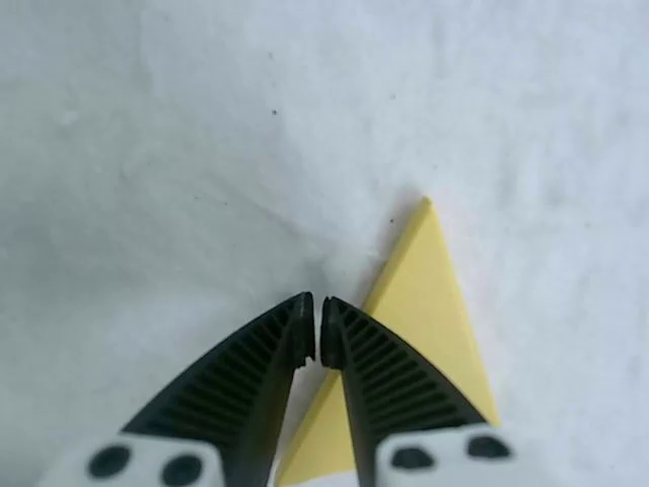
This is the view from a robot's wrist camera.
the yellow triangle near x=426, y=305 observed depth (centimeters): 12.4
est. distance the yellow triangle near x=426, y=305 to the point at x=315, y=471 (centimeters): 6.2
shallower of the point at x=448, y=434 and the point at x=445, y=101: point at x=448, y=434
the point at x=170, y=140 observed depth (centimeters): 11.8
excess range of the point at x=615, y=456 relative to the point at x=227, y=460 (centimeters): 7.1
the point at x=315, y=471 depth value (centimeters): 13.9
